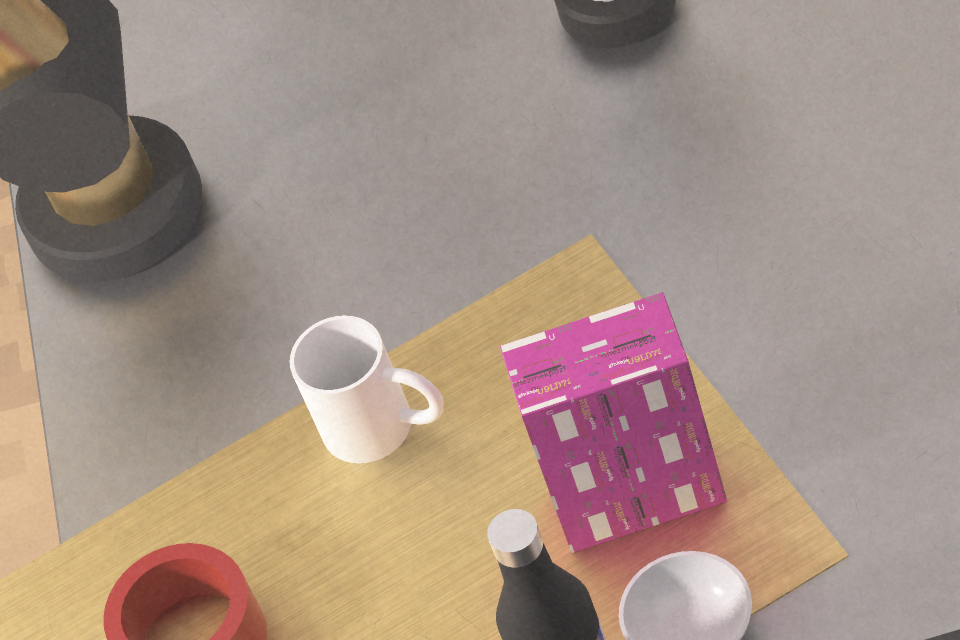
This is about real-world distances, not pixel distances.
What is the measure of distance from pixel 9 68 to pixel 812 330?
0.592 m

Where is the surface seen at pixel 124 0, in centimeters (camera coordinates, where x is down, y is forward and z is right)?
(-26.0, 242.3, -28.9)

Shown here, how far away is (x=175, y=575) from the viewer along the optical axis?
6.670 feet

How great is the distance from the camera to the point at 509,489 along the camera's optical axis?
2.051m

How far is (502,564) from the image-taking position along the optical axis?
1.761 metres

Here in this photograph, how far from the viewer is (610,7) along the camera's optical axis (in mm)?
2253

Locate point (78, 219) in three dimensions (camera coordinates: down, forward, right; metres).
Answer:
(-0.075, 2.234, -0.301)

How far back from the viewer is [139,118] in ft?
7.518

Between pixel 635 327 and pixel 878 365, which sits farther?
pixel 878 365

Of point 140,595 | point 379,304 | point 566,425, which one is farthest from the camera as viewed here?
point 379,304

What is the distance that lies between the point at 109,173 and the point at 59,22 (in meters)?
0.116

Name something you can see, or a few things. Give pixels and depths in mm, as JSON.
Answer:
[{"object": "box", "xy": [615, 422], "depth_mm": 1909}]

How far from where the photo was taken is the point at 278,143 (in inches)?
90.25

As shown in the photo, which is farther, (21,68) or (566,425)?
(21,68)

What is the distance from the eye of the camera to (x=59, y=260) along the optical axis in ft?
7.330

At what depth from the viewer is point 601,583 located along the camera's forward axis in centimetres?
199.0

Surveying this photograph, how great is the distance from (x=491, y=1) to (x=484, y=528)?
491 millimetres

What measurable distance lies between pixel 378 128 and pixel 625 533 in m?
0.435
